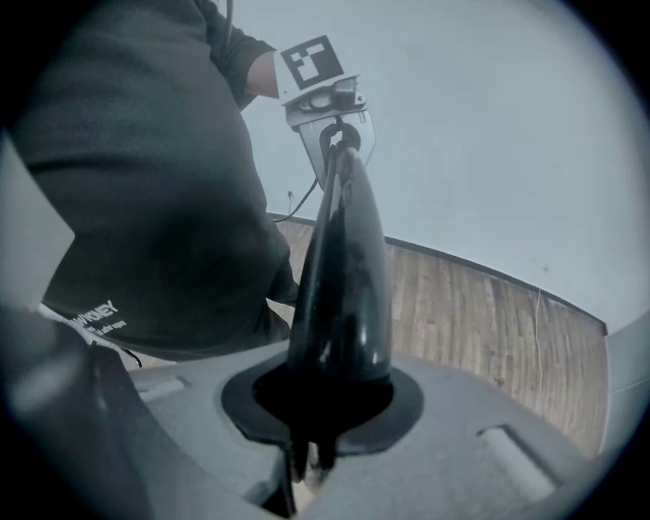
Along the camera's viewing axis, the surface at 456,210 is 33.0 in out.
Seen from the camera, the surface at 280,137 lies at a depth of 35.4 in.
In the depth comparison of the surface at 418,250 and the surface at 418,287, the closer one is the surface at 418,287.
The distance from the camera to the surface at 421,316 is 36.7 in.
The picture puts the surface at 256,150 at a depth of 40.5 in.
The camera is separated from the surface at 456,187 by 28.7 in.
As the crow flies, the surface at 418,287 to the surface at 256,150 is 66.7 in.
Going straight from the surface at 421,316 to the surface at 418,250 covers 22.7 in.
